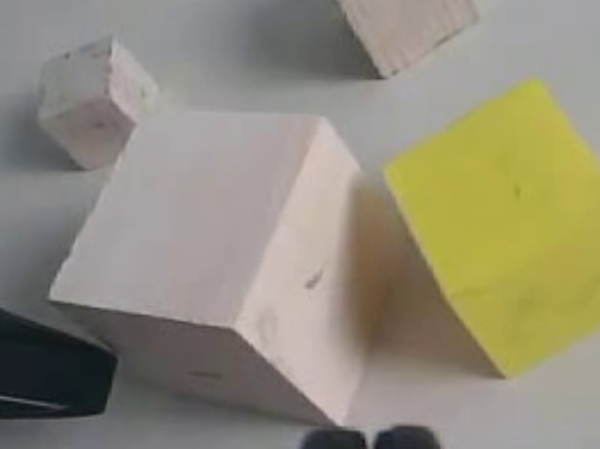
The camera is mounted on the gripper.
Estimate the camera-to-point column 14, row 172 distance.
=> 0.566 metres
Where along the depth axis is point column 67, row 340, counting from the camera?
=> 0.406 metres
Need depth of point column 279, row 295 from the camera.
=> 0.359 metres
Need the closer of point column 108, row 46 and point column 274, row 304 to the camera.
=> point column 274, row 304
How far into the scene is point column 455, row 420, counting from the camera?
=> 0.383 metres
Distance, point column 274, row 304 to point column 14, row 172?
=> 0.253 metres
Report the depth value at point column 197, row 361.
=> 0.391 metres
